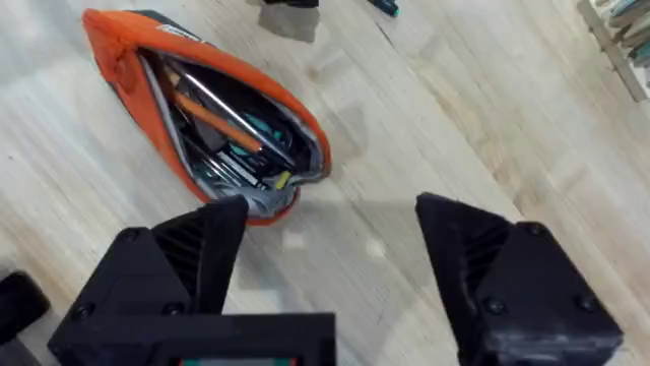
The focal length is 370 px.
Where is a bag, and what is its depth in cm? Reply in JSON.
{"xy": [122, 61], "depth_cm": 28.0}
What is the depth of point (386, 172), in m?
0.375
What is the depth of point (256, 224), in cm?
29.5
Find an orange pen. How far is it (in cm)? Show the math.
Pixel: (211, 119)
Edges: (173, 96), (260, 149)
Span in the image = sqrt((260 - 173)**2 + (149 - 96)**2) = 102 px
Actual span ~ 8.6 cm
Depth = focal length * actual span / span in the image = 370 * 8.6 / 102 = 31.2 cm
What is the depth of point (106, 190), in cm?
34.8
